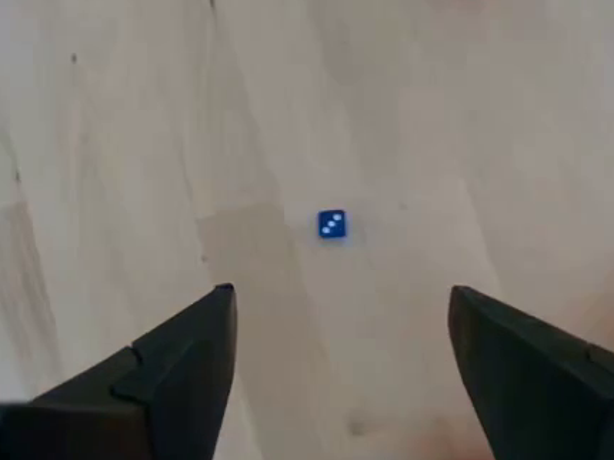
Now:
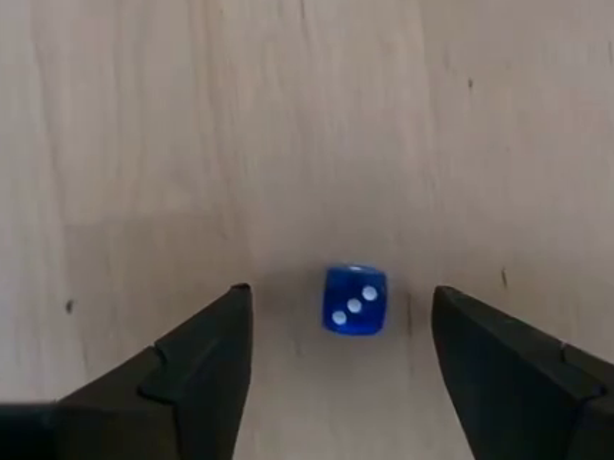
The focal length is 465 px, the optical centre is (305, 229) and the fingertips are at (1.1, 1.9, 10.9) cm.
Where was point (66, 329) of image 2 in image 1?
[203, 272]
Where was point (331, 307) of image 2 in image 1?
[322, 225]
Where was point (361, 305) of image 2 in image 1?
[334, 222]
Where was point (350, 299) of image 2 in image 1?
[329, 220]
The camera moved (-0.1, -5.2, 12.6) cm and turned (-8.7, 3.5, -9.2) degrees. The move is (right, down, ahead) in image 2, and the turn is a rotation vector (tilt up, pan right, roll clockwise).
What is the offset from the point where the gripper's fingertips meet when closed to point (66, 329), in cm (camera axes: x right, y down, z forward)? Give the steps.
In image 1: (203, 272)
Lens distortion: small
Corrected for the turn = (203, 272) rotated by (8.7, -3.5, 9.2) degrees = (173, 182)
Parallax in y = 182 - 329 = -147 px
Pixels from centre = 182 - 229 = -47 px
Depth = (focal length * move down - pixels from centre * move ahead) / parallax = (465 * (-5.2) - (-47) * 12.6) / (-147) = (-2418 - (-592.2)) / (-147) = -1825.8 / (-147) = 12.4 cm
Right of the camera = (x - centre x) * depth / focal length = (66 - 305) * 12.4 / 465 = -6.4 cm
Down from the camera = (y - centre y) * depth / focal length = (329 - 229) * 12.4 / 465 = 2.7 cm
From the fingertips = (right, down, depth) - fingertips = (-6.4, 2.7, 12.4) - (1.1, 1.9, 10.9) = (-7.5, 0.8, 1.5) cm
Between the fingers? no
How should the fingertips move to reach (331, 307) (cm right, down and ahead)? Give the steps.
In image 1: (322, 225)
Lens distortion: small
Corrected for the turn = (322, 225) rotated by (8.7, -3.5, 9.2) degrees = (300, 155)
Parallax in y = 155 - 307 = -152 px
Pixels from centre = 155 - 229 = -74 px
Depth = (focal length * move down - pixels from centre * move ahead) / parallax = (465 * (-5.2) - (-74) * 12.6) / (-152) = (-2418 - (-932.4)) / (-152) = -1485.6 / (-152) = 9.8 cm
Right of the camera = (x - centre x) * depth / focal length = (331 - 305) * 9.8 / 465 = 0.5 cm
Down from the camera = (y - centre y) * depth / focal length = (307 - 229) * 9.8 / 465 = 1.6 cm
From the fingertips = (right, down, depth) - fingertips = (0.5, 1.6, 9.8) - (1.1, 1.9, 10.9) = (-0.6, -0.3, -1.1) cm
Between the fingers? yes
